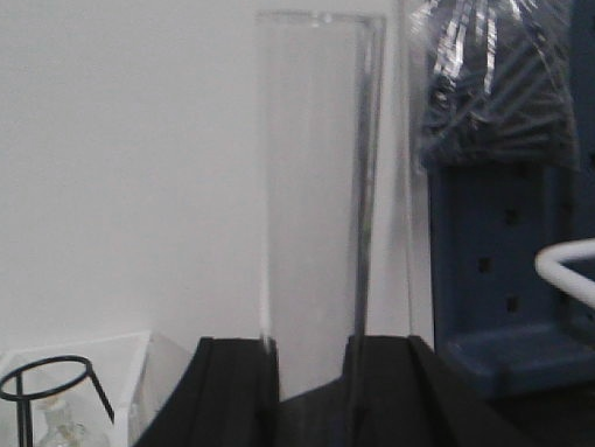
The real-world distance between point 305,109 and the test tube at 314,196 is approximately 0.6 in.
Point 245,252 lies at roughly 26.4 in from the camera.
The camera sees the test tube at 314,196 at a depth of 3.9 in.
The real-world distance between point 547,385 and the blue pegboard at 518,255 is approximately 6.0 in.
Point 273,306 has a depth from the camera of 4.1 in.
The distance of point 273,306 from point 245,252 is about 22.4 in.
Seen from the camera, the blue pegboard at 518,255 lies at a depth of 27.2 in.
